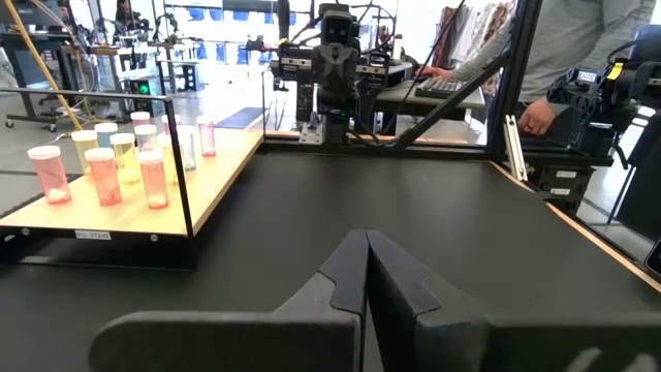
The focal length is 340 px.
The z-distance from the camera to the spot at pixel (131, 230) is 32.8 cm.
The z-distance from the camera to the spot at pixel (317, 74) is 52.6 cm.
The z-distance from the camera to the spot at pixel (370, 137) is 80.3 cm.
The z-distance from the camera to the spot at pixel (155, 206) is 37.4 cm.
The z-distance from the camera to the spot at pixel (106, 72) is 424.3 cm.
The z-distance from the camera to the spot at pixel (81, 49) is 380.3 cm.
